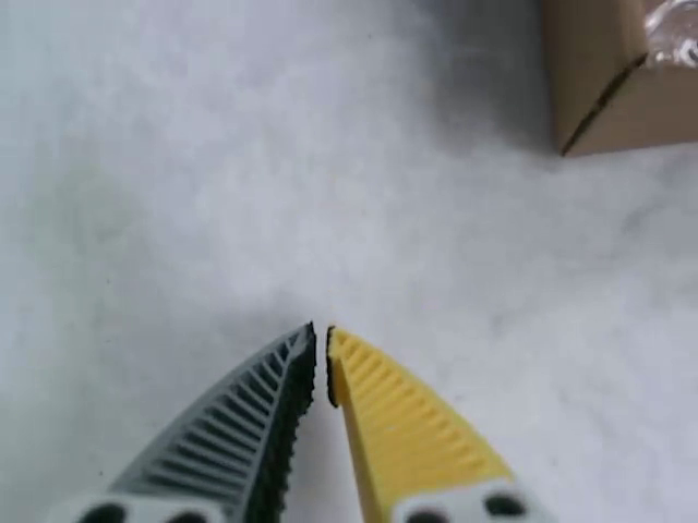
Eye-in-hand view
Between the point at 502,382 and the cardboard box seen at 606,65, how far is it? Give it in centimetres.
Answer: About 8.1 centimetres apart.
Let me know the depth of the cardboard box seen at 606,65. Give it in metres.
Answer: The camera is 0.096 metres from the cardboard box seen at 606,65.
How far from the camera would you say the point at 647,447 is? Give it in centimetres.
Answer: Close to 12.5 centimetres.
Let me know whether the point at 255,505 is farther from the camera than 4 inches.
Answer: No.
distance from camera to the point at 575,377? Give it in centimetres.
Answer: About 13.1 centimetres from the camera.
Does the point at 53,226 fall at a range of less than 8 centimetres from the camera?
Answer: No.
